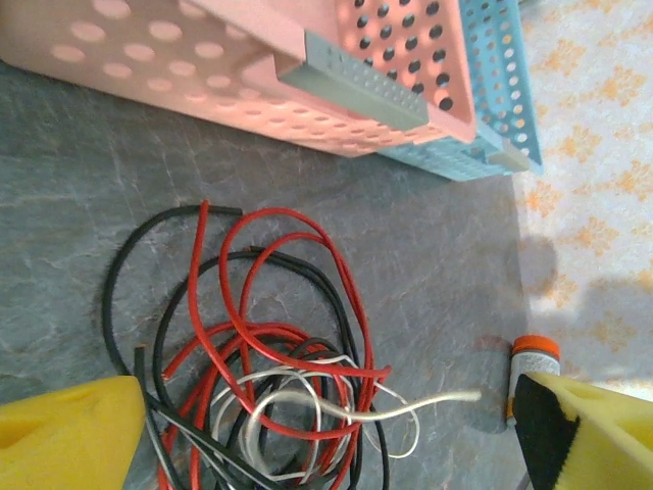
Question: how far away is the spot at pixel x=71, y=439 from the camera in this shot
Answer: 0.071 m

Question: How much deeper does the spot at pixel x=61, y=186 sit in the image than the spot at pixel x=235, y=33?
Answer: 0.023 m

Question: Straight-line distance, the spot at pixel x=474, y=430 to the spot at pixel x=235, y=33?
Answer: 0.398 m

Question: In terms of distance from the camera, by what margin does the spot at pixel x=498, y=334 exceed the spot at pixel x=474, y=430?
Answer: 0.092 m

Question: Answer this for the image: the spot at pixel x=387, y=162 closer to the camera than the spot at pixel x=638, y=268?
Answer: yes

